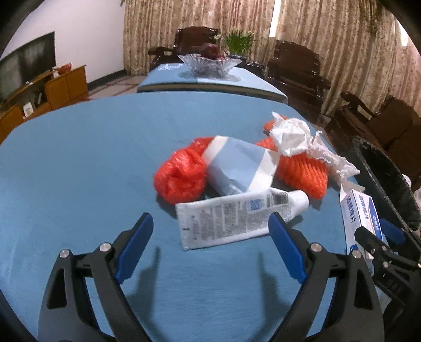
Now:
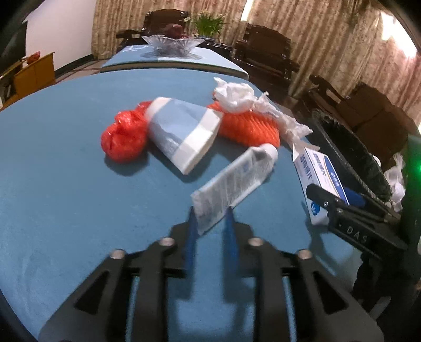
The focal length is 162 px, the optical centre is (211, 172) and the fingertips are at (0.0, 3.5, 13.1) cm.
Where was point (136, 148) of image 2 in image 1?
[196, 194]
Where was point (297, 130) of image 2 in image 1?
[346, 170]
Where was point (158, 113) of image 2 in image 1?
[218, 155]
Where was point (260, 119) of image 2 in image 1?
[313, 163]
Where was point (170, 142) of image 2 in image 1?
[233, 189]
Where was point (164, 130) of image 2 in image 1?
[226, 176]
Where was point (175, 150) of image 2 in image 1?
[238, 198]
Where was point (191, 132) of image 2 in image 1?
[253, 178]
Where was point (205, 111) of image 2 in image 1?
[263, 152]
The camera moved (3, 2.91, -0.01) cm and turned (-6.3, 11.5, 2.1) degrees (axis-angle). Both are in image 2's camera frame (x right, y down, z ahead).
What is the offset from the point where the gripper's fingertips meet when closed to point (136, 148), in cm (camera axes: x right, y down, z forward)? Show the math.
Match in image 1: (196, 194)
Lens distortion: small
Without the rotation = (196, 194) rotated by (6.3, -11.5, -2.1) degrees = (163, 178)
Disparity in y = 178 - 148 = 30 px
Pixels from centre = 178 - 172 = 6 px
Depth = (focal length * move down - pixels from centre * move ahead) / disparity = (162 * 2.91 - 6 * (-0.01)) / 30 = (471.42 - (-0.06)) / 30 = 471.48 / 30 = 15.7 cm
Right of the camera: about -7.8 cm
Down from the camera: about -2.6 cm
Offset = (right, down, depth) - fingertips = (-7.8, -2.6, 15.7) - (0.0, 3.5, 13.1) = (-7.8, -6.1, 2.6) cm
Would the fingertips close on that exact spot? no
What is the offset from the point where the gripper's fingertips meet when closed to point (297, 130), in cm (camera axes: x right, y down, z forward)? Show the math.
Match in image 1: (346, 170)
Lens distortion: too large to triangulate
Depth by eye: about 22.8 cm
Right of the camera: about 13.9 cm
Down from the camera: about -6.8 cm
Offset = (right, down, depth) - fingertips = (13.9, -6.8, 22.8) - (0.0, 3.5, 13.1) = (13.9, -10.3, 9.7) cm
Would the fingertips close on that exact spot? no
